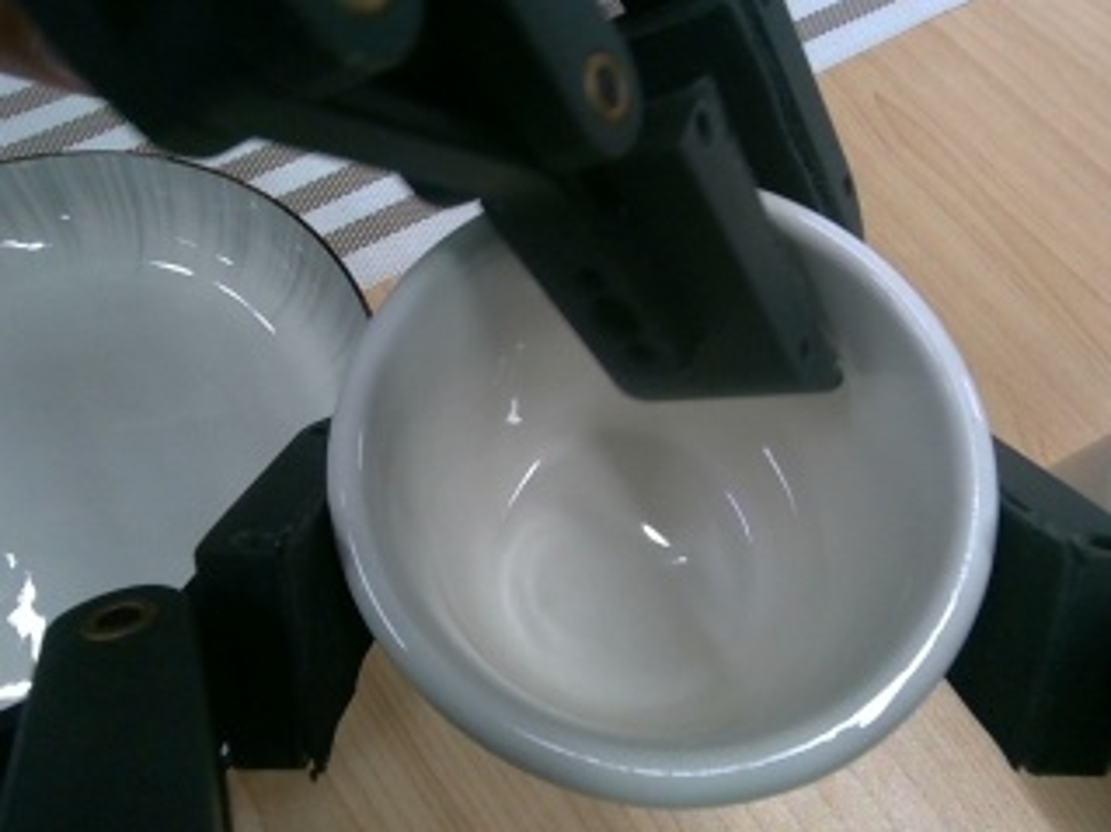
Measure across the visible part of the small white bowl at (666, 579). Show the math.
Real size ≈ 6.0 cm
Edges: (337, 531), (994, 483)
Size in the image = √((994 − 337)² + (531 − 483)²) = 659 px
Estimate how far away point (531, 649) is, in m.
0.091
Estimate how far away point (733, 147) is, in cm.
7.0
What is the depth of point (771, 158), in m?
0.095
